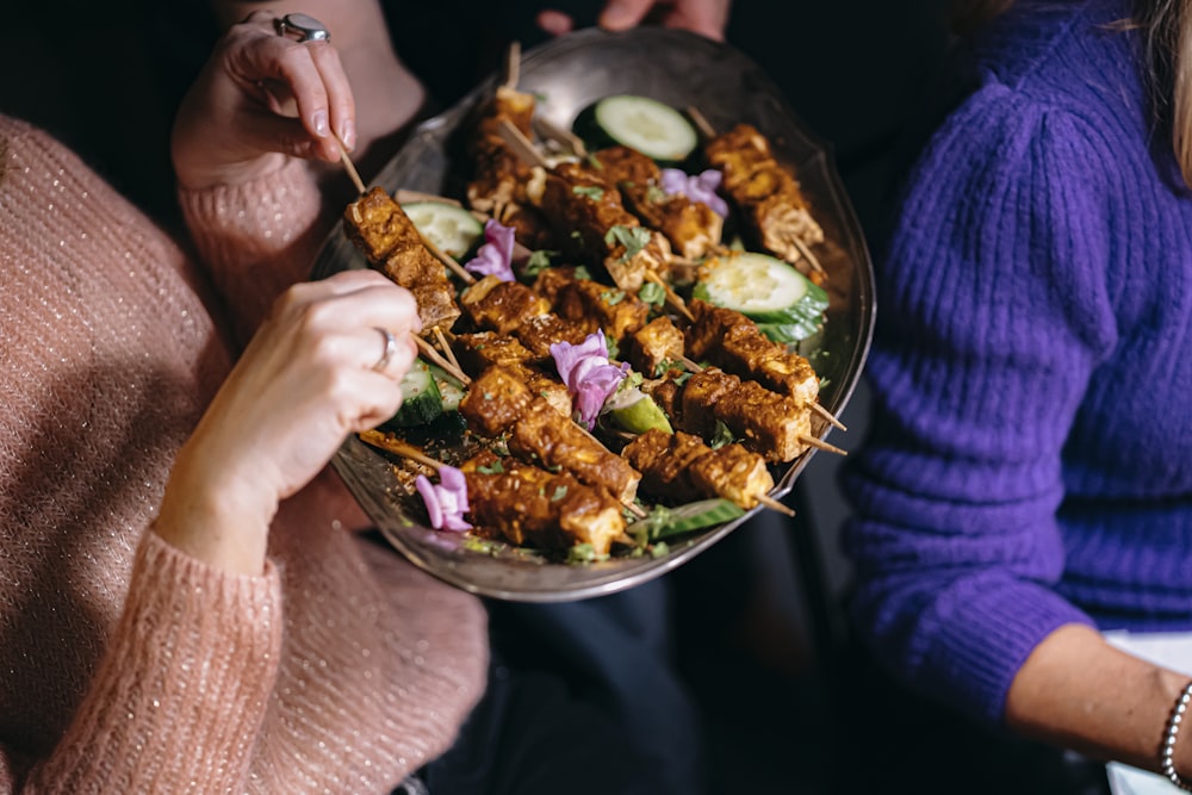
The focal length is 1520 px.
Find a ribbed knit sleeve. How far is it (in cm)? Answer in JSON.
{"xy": [982, 397], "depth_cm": 92.5}
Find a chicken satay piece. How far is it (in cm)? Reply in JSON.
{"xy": [539, 505], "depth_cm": 78.5}
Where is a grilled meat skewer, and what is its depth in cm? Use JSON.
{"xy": [402, 255], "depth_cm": 87.6}
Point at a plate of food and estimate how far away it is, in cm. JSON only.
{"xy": [604, 314], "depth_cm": 88.7}
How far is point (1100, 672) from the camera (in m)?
0.920
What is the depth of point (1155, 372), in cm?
91.6
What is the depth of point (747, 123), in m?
1.044
